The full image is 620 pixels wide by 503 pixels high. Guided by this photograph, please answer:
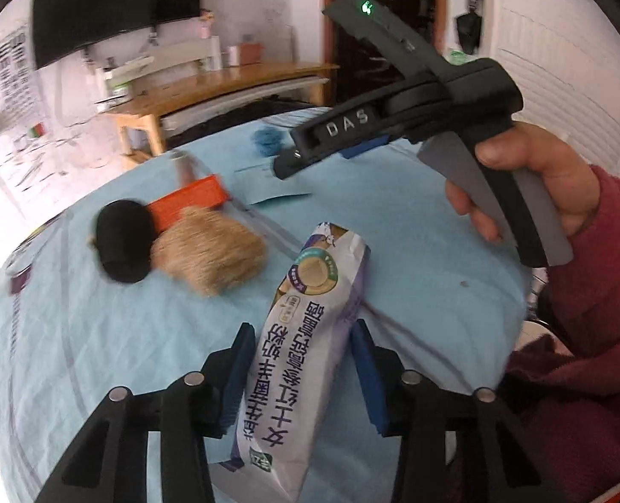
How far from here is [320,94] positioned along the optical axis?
133.2 cm

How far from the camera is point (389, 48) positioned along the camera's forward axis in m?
0.104

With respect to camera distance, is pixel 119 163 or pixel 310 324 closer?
pixel 310 324

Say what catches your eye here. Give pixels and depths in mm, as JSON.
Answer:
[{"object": "white-and-purple snack packet", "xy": [308, 358], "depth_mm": 97}, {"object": "worktop", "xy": [407, 251], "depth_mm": 168}]

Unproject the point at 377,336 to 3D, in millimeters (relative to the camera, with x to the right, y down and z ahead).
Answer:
(34, 42, 124)

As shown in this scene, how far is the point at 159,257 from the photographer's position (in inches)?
5.32

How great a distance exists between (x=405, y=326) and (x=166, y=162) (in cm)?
29.9

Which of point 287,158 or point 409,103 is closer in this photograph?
point 409,103

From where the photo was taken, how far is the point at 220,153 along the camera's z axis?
27.5 centimetres

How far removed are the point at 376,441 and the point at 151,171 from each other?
32.2cm

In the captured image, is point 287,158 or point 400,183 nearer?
point 287,158

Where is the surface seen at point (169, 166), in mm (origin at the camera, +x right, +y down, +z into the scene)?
(-158, -99, 257)

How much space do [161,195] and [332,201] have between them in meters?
0.160

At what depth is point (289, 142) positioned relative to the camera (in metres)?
0.295

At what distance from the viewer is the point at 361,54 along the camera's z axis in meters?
1.654

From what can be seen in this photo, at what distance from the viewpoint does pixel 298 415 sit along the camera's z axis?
82 millimetres

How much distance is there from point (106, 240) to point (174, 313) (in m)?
0.070

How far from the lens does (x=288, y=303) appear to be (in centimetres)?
11.2
